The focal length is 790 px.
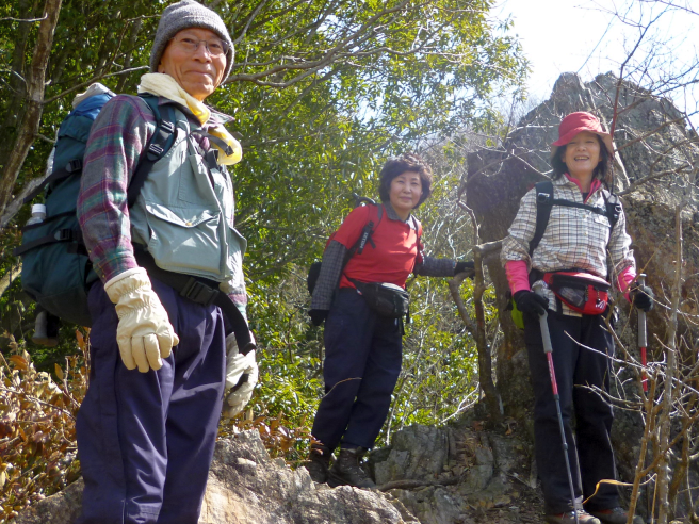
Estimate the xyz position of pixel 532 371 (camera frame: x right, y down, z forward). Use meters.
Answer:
(1.06, 0.63, 4.58)

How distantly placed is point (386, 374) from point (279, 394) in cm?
159

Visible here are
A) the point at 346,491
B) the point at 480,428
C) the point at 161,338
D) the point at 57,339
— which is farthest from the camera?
the point at 480,428

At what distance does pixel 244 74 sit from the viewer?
6.55 metres

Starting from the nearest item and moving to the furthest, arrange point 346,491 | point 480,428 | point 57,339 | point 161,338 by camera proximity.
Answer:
point 161,338 → point 57,339 → point 346,491 → point 480,428

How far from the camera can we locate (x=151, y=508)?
2.26 metres

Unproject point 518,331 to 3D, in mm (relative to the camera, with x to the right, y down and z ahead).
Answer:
(1312, 540, 6121)

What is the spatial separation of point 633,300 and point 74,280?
126 inches

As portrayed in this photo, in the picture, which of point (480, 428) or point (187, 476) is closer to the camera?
point (187, 476)

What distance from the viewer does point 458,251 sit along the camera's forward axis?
39.7 ft

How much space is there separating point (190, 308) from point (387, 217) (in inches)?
105

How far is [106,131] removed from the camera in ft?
8.06

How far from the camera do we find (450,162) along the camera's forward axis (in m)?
10.9

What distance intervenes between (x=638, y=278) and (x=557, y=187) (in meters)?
0.70

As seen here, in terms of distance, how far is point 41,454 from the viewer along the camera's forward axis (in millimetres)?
3078

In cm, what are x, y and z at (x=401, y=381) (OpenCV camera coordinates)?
(61, 140, 933)

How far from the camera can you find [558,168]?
4.84m

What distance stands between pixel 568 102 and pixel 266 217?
3.13 metres

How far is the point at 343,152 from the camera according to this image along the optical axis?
314 inches

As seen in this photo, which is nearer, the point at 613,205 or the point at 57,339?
the point at 57,339

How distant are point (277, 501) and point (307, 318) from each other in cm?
641

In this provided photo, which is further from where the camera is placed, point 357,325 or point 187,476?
point 357,325

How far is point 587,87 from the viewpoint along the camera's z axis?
6384 millimetres
